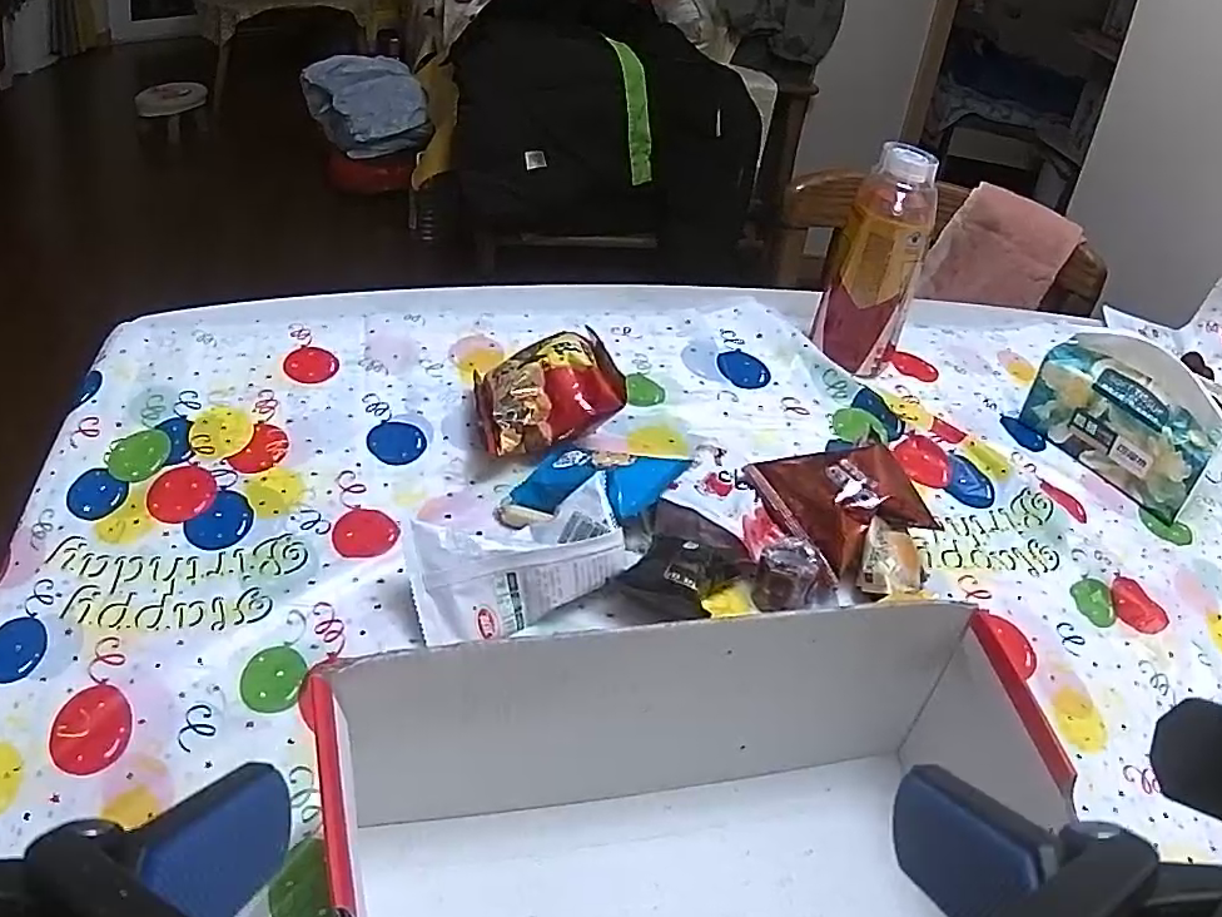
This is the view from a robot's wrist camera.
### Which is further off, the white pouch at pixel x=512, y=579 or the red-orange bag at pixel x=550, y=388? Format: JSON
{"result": "red-orange bag"}

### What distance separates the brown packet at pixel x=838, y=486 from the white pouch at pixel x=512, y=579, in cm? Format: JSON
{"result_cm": 20}

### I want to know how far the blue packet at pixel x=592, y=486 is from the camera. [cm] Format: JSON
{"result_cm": 51}

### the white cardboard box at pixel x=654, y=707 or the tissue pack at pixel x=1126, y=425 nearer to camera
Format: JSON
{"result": "white cardboard box"}

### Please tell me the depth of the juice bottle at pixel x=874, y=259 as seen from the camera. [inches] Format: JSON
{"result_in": 26}

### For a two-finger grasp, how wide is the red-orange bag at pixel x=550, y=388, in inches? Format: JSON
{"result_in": 4}

